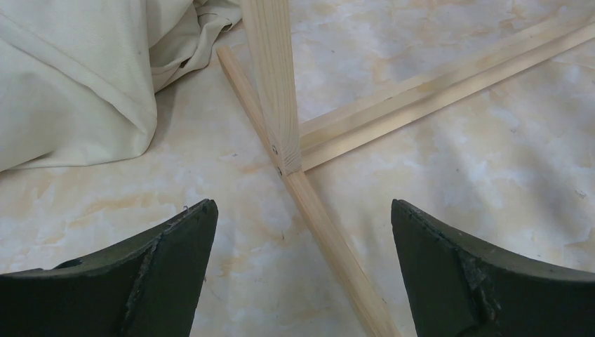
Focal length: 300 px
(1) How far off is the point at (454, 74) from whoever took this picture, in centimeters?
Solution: 22.3 cm.
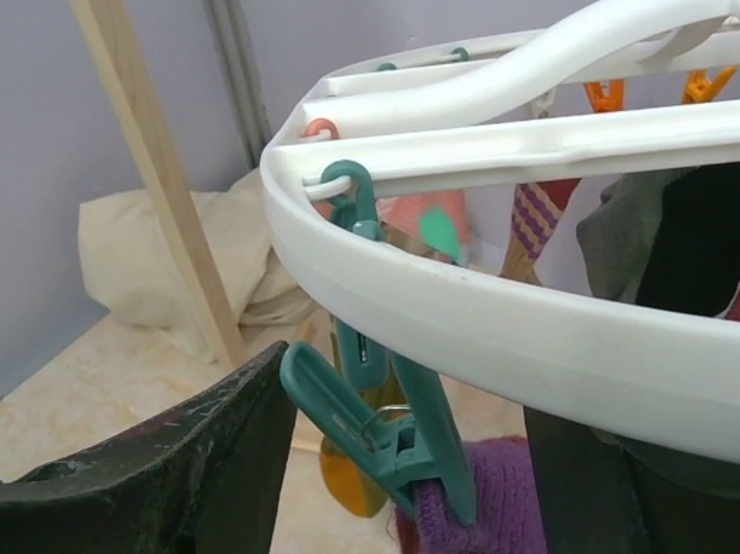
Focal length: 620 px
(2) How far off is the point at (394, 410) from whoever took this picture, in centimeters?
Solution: 15.0 cm.
